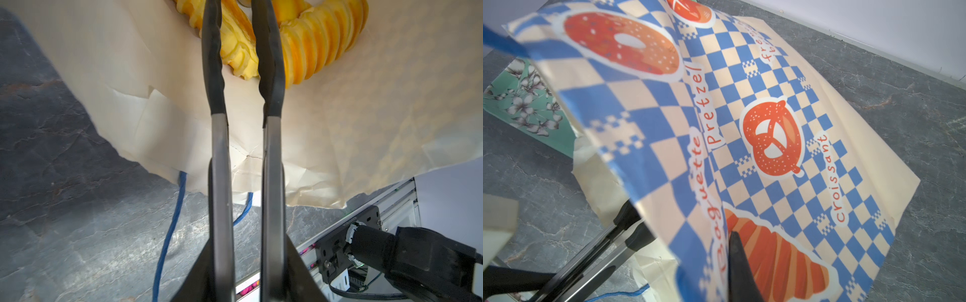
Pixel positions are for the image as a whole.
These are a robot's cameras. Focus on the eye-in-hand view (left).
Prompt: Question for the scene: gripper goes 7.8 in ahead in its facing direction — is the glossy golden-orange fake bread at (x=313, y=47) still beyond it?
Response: No

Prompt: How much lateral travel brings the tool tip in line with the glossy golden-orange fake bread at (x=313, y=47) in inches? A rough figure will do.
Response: right by 3

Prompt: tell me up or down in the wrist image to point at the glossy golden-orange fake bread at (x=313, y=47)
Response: up

